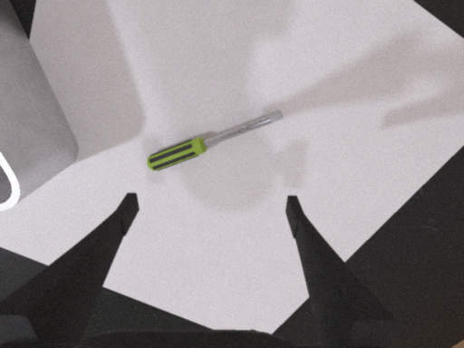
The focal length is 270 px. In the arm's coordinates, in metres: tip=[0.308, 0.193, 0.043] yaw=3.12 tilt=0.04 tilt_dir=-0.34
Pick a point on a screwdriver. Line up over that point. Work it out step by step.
Screwdriver: pixel (201, 144)
Spot straight below the gripper: (222, 152)
Offset right in the picture ≈ -0.016 m
Offset up in the picture ≈ 0.012 m
Picture right, in the arm's axes = (cos(yaw), sin(yaw)) = (cos(3.12), sin(3.12)) = (-1.000, 0.022)
Picture up, in the arm's axes = (-sin(yaw), cos(yaw)) = (-0.022, -1.000)
Move = offset right · picture right + offset up · picture up = -0.016 · (-1.000, 0.022) + 0.012 · (-0.022, -1.000) = (0.016, -0.012) m
New position = tip + move = (0.308, 0.193) + (0.016, -0.012) = (0.324, 0.181) m
Length of the move = √(0.016² + (-0.012)²) = 0.02000 m
Lined up before the move (within 0.02 m)? 0.02000 ≥ 0.02, so no
